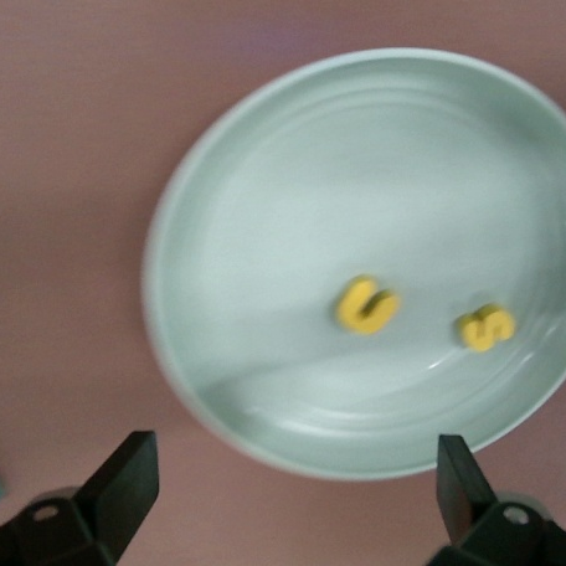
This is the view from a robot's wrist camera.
Shift the hand to face the round mint-green plate @ <417, 169>: how much over and up or down?
A. left 1.9 in; down 3.8 in B. left 1.9 in; up 3.8 in C. right 1.9 in; down 3.8 in D. right 1.9 in; up 3.8 in
Answer: D
From the fingertips, how far forward (along the gripper axis) is the round mint-green plate @ <417, 169>?
A. 2.0 in B. 1.4 in
Answer: A
